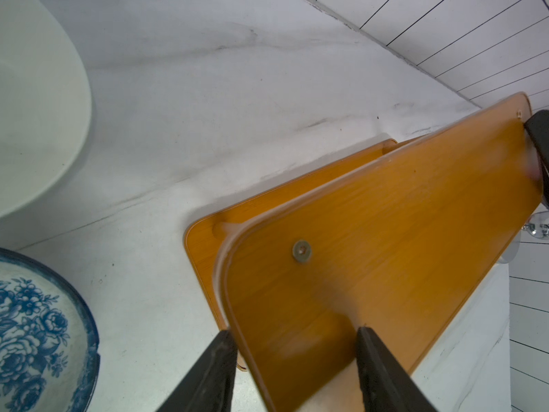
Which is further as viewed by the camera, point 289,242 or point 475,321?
point 475,321

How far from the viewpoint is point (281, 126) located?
0.245 metres

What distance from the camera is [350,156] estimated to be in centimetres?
28.5

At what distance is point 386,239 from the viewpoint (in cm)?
10.1

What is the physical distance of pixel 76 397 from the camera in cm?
12.9

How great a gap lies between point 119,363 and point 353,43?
398mm

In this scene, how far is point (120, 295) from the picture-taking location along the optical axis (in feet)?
0.586

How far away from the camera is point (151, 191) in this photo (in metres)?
0.191

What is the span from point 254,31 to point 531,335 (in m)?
0.789

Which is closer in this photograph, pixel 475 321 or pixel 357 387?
pixel 357 387

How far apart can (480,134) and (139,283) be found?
257 mm

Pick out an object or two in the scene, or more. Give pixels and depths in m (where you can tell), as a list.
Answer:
- white bowl (2, 107)
- blue-patterned bowl (2, 321)
- top board (394, 231): 0.104 m

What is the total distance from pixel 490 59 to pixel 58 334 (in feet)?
2.014

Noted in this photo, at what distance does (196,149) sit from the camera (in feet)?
0.679

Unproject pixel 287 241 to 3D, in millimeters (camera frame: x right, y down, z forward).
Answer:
(5, 11, 80)

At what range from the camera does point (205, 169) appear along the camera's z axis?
21.0 centimetres

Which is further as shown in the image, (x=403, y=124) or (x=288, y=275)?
(x=403, y=124)

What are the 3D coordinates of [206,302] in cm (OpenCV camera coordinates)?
(-5.8, 7.9, 20.5)
